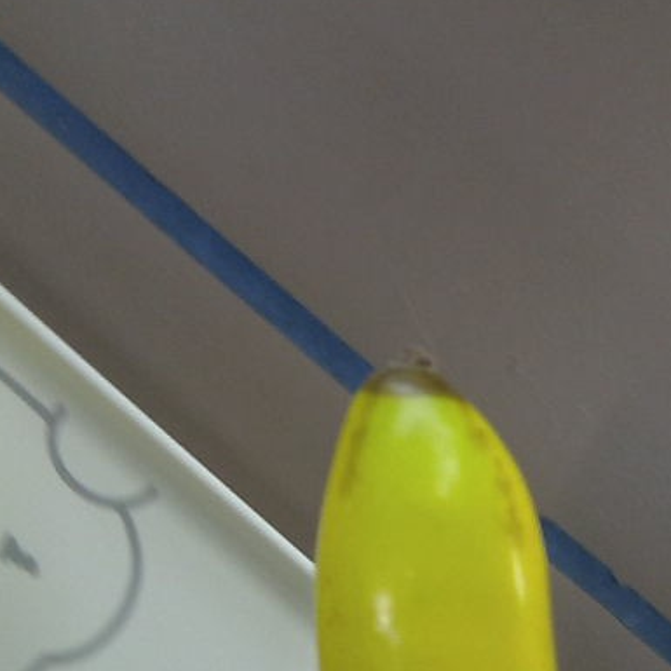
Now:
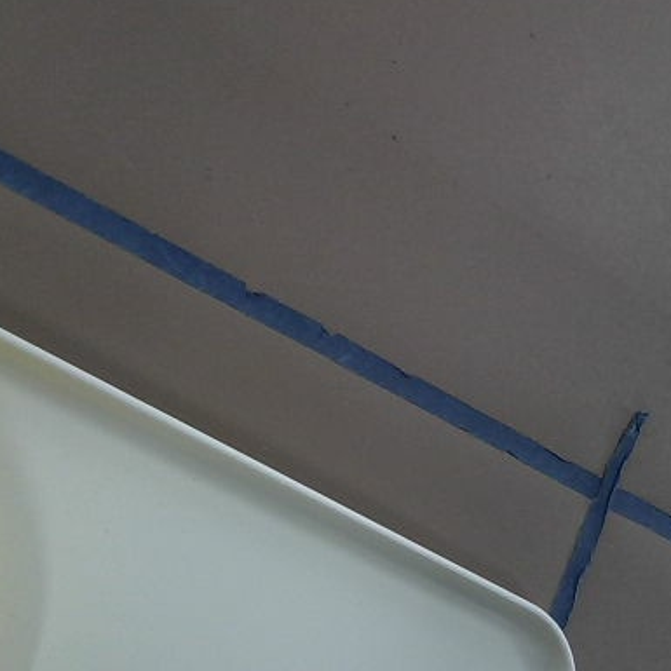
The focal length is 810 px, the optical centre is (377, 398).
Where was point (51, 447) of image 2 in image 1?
[272, 667]
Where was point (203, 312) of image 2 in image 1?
hidden
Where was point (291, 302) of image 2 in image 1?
[583, 538]
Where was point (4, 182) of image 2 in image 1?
[293, 340]
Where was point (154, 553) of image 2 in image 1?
out of view
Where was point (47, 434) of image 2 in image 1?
[271, 651]
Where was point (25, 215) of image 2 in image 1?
[307, 381]
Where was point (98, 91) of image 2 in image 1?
[417, 254]
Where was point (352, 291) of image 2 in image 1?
[657, 538]
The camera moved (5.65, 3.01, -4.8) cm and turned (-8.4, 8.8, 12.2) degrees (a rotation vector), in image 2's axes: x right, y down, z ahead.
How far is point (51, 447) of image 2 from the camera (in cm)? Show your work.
In image 1: (272, 667)
Lens distortion: small
Without the rotation = (272, 667) rotated by (8.4, -8.8, -12.2) degrees = (196, 575)
Shift in x = 196 - 51 = 145 px
Pixels from centre = 196 - 377 = -181 px
Depth = (focal length * move right - pixels from centre * move ahead) / shift = (810 * 5.65 - (-181) * (-4.8)) / 145 = (4576.5 - 868.8) / 145 = 3707.7 / 145 = 25.6 cm
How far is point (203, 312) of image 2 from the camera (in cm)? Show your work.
In image 1: hidden, so can't triangulate
Estimated depth: about 27.6 cm
